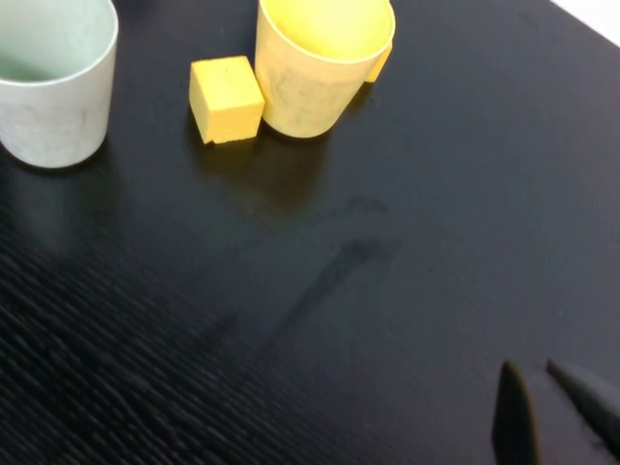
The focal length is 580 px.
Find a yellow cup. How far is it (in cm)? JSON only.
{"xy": [320, 58], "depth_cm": 32.5}
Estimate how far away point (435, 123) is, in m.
0.436
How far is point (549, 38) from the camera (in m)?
0.517
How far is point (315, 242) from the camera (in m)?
0.365
